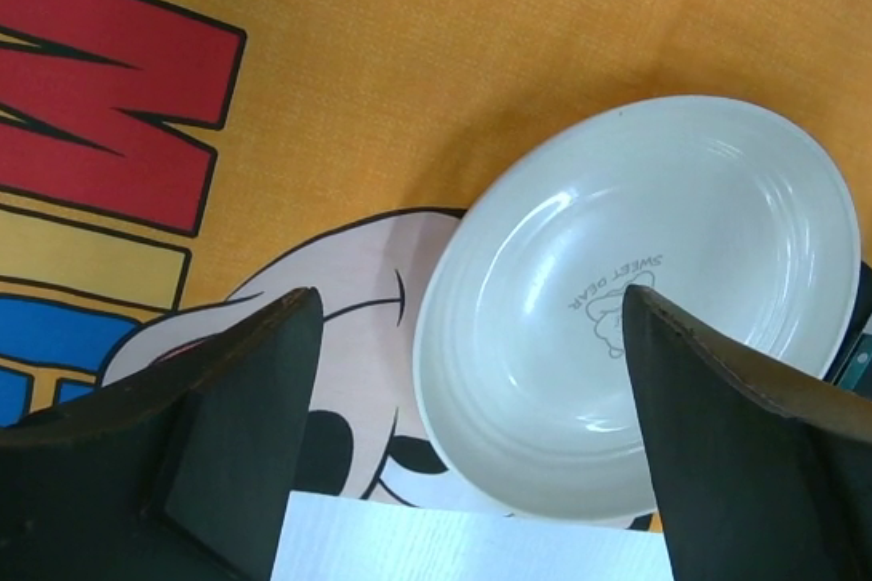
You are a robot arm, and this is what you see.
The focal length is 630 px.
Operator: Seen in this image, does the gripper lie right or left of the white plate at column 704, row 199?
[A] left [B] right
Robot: [A]
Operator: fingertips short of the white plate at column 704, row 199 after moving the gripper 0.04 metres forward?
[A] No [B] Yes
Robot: [B]
